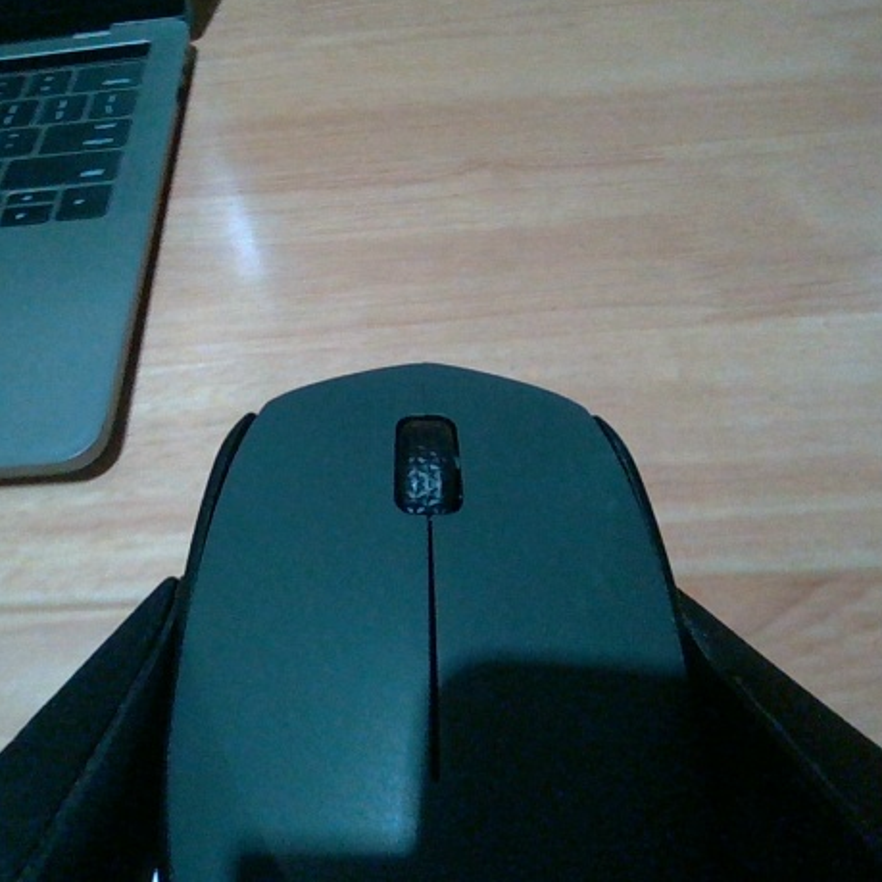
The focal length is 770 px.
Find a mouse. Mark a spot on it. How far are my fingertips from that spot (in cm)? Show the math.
Where the fingertips would meet: pixel (397, 602), depth ≈ 10.0 cm
Mouse: pixel (433, 671), depth ≈ 7.6 cm
Ahead = object depth − fingertip depth = 7.6 − 10.0 = -2.4 cm
Right of the fingertips ≈ 0.2 cm
Down from the fingertips ≈ 0.2 cm
Total distance = √(ahead² + right² + down²) = √((-2.4)² + 0.2² + 0.2²) = 2.4 cm
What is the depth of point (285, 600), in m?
0.083
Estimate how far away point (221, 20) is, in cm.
32.1
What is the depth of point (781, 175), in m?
0.227
